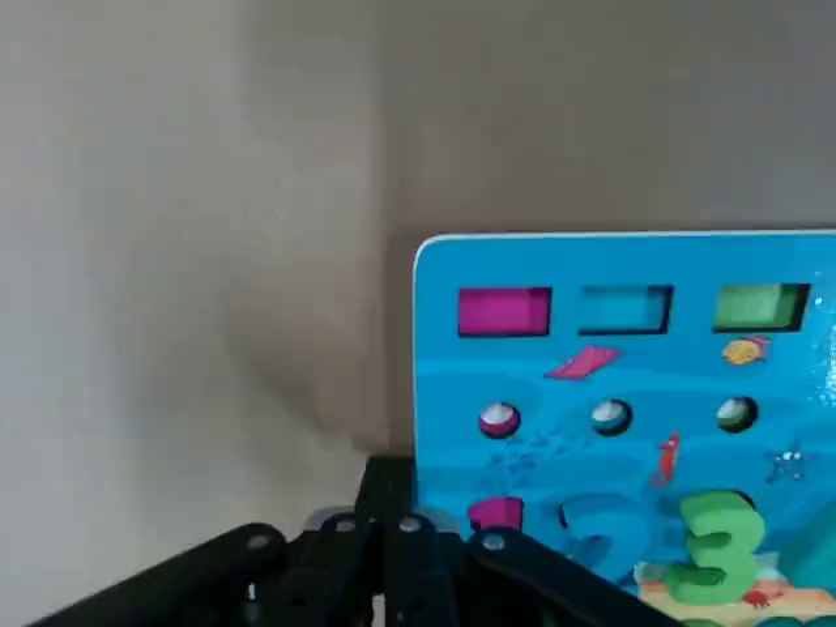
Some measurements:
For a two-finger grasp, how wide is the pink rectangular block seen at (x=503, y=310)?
Just about 1.3 cm.
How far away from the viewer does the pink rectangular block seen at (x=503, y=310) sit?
Roughly 13.9 cm from the viewpoint.
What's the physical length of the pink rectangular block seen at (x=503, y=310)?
It's about 2.5 cm long.
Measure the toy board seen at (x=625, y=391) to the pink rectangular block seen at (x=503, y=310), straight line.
Approximately 4.4 cm.
